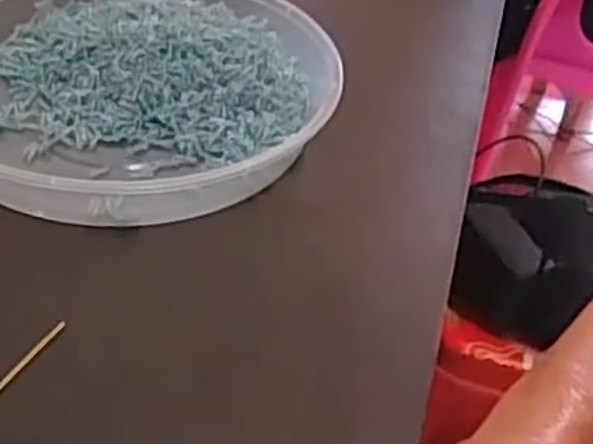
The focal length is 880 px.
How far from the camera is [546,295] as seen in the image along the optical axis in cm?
80.3

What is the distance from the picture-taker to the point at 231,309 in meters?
0.39

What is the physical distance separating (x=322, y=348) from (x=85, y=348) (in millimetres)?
100

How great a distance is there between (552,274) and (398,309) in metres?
0.44

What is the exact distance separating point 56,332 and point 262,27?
0.25 meters

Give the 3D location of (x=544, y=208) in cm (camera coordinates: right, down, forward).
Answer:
(22.1, -1.4, 80.9)

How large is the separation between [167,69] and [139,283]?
0.15 metres

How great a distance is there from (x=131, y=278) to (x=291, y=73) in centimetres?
17.9

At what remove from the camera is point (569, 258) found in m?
0.80

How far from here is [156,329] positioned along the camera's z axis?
0.38 meters

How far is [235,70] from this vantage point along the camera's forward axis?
0.50 metres

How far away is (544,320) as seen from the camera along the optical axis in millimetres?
799

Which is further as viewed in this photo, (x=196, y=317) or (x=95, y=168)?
(x=95, y=168)

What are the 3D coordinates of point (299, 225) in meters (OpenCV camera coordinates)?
(0.001, 0.001, 0.444)

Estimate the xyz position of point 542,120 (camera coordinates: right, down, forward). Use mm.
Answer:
(529, -222, 1934)

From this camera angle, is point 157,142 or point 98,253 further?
point 157,142

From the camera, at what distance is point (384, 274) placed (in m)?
0.42

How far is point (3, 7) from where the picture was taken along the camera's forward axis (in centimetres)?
53.6

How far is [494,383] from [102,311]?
496 millimetres

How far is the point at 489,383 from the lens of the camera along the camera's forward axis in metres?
0.80
